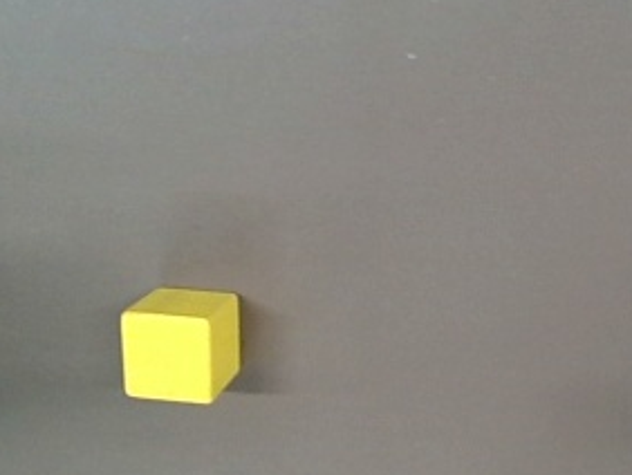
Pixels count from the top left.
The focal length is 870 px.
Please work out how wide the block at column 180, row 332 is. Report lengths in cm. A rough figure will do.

6 cm

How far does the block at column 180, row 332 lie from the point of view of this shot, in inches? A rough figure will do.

18 in

